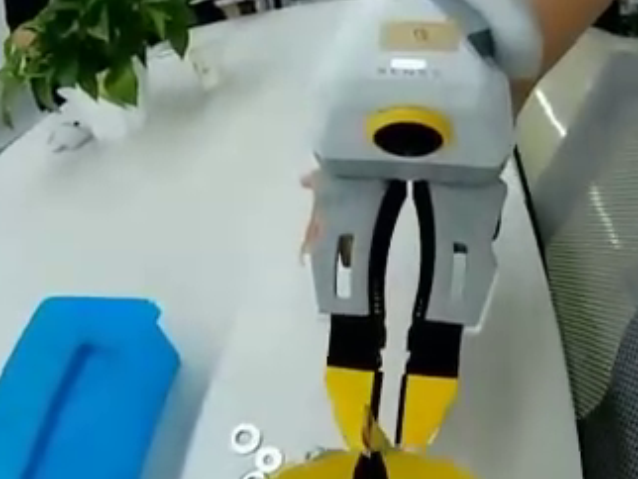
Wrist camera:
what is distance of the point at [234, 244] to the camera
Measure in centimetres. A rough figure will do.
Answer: about 37 centimetres
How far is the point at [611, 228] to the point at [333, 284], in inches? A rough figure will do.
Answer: about 9 inches
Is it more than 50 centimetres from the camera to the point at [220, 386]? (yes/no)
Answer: no
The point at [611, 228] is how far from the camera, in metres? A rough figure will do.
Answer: about 0.26 metres
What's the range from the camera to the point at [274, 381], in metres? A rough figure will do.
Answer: about 0.25 metres
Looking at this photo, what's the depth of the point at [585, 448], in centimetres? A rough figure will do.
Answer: about 20 centimetres
